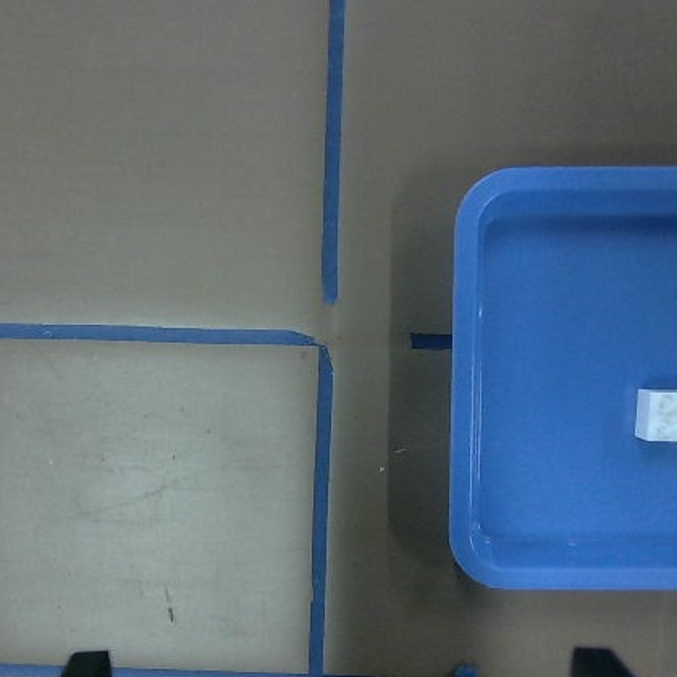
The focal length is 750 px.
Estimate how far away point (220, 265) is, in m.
0.499
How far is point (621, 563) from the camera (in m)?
0.483
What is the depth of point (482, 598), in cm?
51.6
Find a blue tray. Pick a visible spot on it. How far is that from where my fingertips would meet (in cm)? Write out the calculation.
Where the fingertips would meet: pixel (344, 657), depth ≈ 16.0 cm
Blue tray: pixel (611, 281), depth ≈ 49.0 cm
Ahead = object depth − fingertip depth = 49.0 − 16.0 = 33.0 cm
Right of the fingertips ≈ 19.9 cm
Down from the fingertips ≈ -12.6 cm
Distance = √(ahead² + right² + down²) = √(33.0² + 19.9² + (-12.6)²) = 40.5 cm
